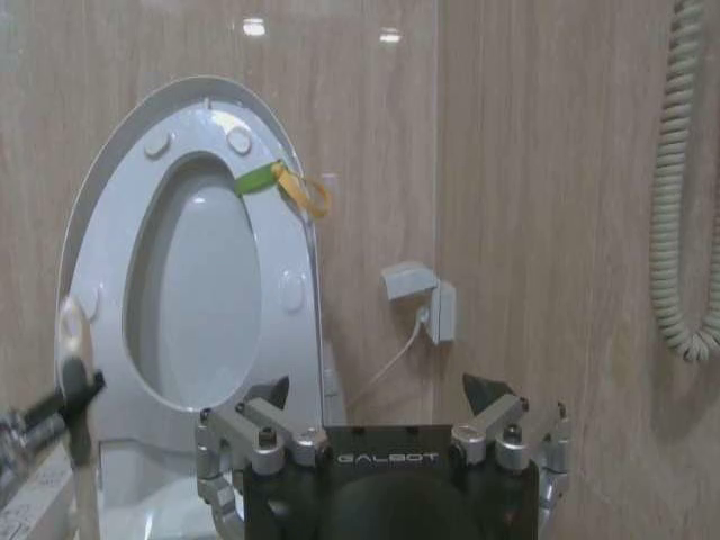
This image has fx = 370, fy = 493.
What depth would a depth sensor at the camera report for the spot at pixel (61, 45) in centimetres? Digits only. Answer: 75.9
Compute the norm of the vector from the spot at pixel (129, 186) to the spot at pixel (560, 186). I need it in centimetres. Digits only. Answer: 60.7
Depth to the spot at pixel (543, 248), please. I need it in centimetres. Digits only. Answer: 47.4
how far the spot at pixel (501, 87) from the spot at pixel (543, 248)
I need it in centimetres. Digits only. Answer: 22.6
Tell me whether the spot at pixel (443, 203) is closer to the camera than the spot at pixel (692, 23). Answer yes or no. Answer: No
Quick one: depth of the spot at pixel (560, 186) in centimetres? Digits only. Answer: 43.9
